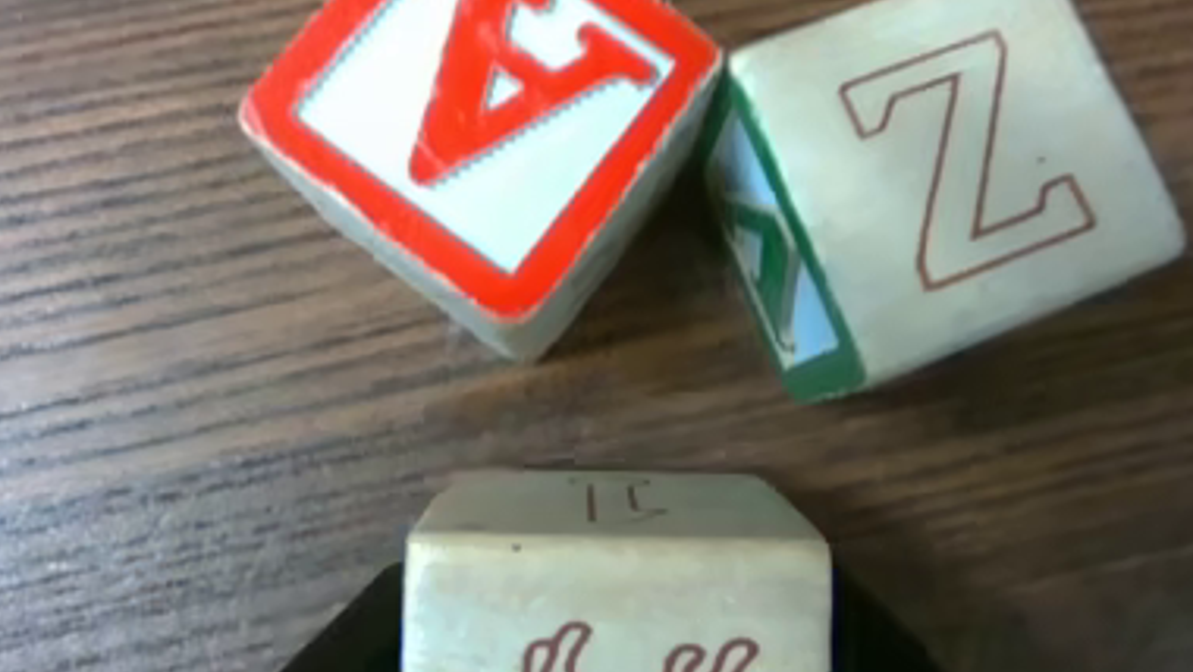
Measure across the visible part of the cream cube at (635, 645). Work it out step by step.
True size ~ 3.1 cm
Opposite edges: (403, 645), (827, 645)
Size in pixels = 827 - 403 = 424 px
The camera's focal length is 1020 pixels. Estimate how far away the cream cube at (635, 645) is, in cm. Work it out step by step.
Distance from the camera = focal length * true size / size in pixels = 1020 * 3.1 / 424 = 7.5 cm
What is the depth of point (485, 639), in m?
0.074
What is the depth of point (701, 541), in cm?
7.6
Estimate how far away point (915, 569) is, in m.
0.107
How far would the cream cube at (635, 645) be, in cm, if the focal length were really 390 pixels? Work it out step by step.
Distance from the camera = focal length * true size / size in pixels = 390 * 3.1 / 424 = 2.9 cm
